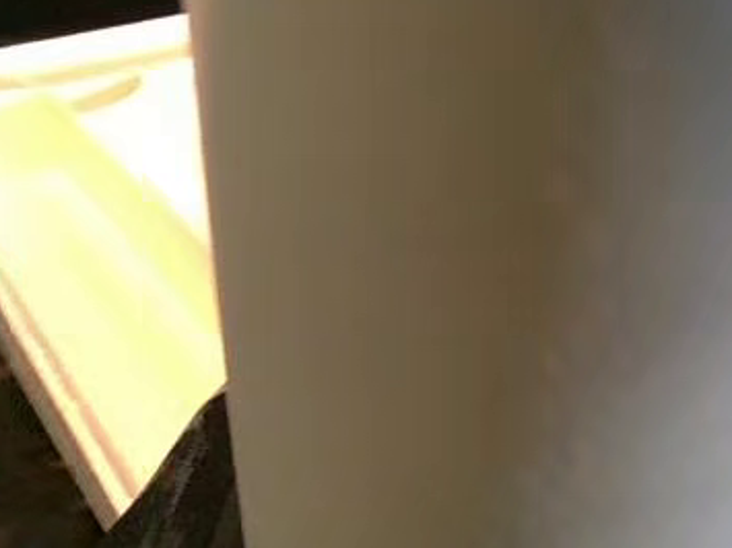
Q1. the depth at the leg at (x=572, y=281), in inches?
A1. I'd say 1.9in.

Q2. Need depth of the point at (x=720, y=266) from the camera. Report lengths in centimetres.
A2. 4.7cm.

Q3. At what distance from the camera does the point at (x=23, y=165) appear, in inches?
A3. Roughly 10.8in from the viewpoint.

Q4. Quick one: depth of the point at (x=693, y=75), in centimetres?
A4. That's 4.2cm.

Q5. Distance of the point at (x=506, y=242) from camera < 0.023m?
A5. No

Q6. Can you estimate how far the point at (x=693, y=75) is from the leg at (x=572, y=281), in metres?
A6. approx 0.013m

